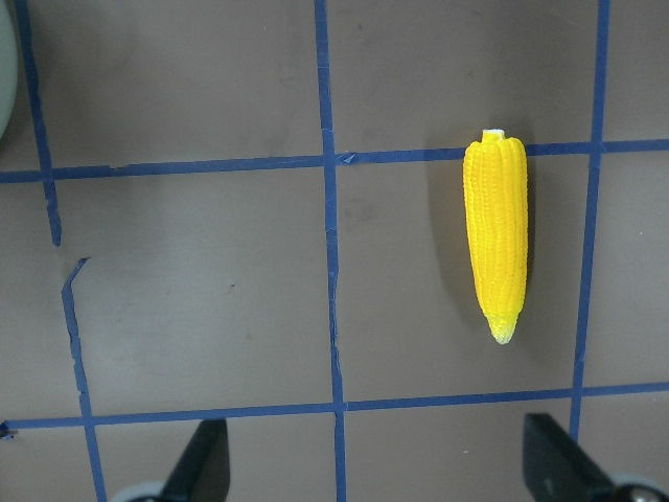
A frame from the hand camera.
Between pixel 191,73 and pixel 440,400, the object deeper in the scene is pixel 440,400.
A string stretched from pixel 241,278 to pixel 615,143 would measure 35.3 cm.
Pixel 239,175 has a depth from the camera of 42.4 cm.
In this image, the depth of pixel 81,244 is roughly 43.3 cm.
